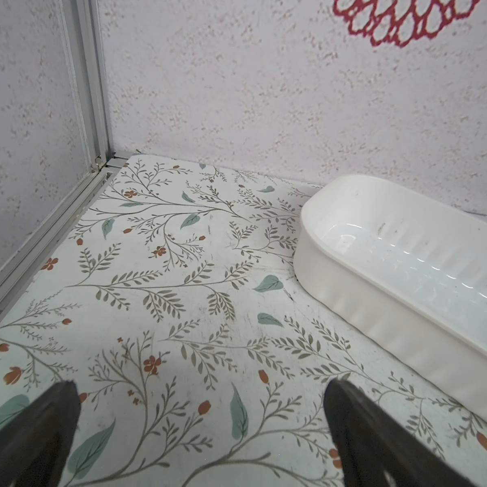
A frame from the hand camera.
gripper has to go right for the storage box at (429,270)? yes
how far do I still have to push forward to be even with the storage box
Report lengths in centimeters. Round it. Something like 19 cm.
